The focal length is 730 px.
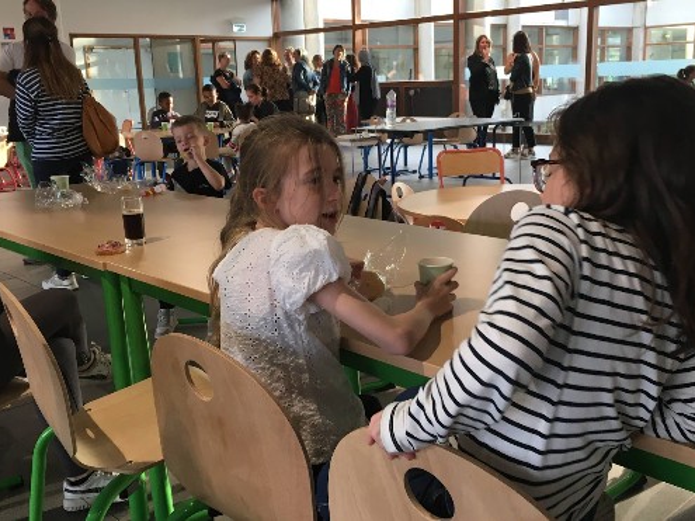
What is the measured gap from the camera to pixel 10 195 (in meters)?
3.22

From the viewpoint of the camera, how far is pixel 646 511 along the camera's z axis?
6.65 feet

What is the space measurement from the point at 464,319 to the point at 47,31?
9.45ft

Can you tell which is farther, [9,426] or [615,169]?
[9,426]

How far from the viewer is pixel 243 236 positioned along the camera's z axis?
57.9 inches

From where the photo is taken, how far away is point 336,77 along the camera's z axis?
9.67 m

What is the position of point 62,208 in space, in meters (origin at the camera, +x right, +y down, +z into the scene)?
(-1.10, -0.20, 2.83)

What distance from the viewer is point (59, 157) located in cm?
367

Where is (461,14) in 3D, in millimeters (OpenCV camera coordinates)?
(1815, -3919, 11586)

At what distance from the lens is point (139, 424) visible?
1698 mm

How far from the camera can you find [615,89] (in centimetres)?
91

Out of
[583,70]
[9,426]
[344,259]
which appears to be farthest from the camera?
[583,70]

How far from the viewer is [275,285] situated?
132 centimetres

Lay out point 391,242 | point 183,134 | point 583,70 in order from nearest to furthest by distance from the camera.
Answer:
1. point 391,242
2. point 183,134
3. point 583,70

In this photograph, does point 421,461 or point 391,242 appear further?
point 391,242

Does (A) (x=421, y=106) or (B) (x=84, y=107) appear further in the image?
(A) (x=421, y=106)

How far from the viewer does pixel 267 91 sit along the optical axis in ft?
27.8

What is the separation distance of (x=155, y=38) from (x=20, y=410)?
1156 centimetres

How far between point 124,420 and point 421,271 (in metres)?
0.79

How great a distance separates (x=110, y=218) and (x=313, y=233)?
150cm

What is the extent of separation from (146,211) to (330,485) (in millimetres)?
1908

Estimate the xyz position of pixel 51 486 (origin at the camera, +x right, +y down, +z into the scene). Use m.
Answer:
(-0.93, 0.71, 2.32)

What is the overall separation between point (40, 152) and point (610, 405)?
3.42m
